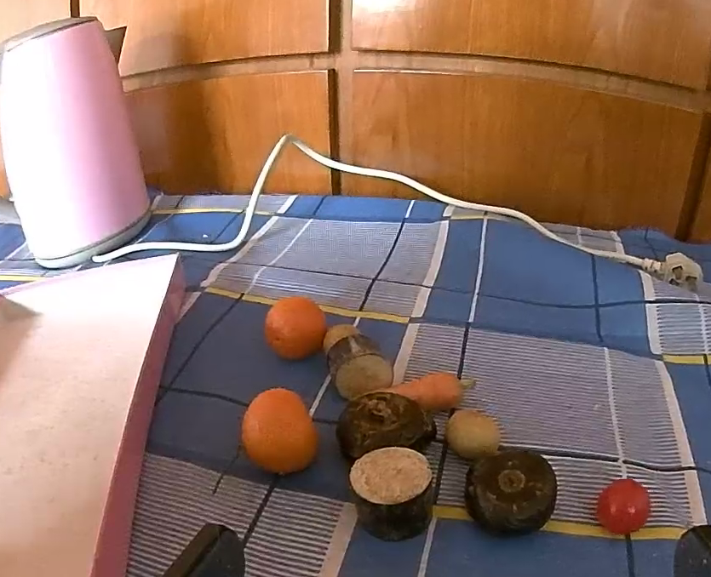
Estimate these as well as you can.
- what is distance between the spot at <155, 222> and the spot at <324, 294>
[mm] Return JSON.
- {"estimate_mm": 257}
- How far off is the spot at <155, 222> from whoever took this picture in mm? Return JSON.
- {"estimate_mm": 536}
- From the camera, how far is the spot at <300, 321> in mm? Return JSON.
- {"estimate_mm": 310}
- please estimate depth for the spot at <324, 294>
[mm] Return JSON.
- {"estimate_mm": 388}
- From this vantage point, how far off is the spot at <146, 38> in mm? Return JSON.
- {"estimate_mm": 554}
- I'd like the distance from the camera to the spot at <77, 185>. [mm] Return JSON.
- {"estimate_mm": 450}
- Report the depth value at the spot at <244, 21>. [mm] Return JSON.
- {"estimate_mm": 517}
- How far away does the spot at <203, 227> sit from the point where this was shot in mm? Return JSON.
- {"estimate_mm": 510}
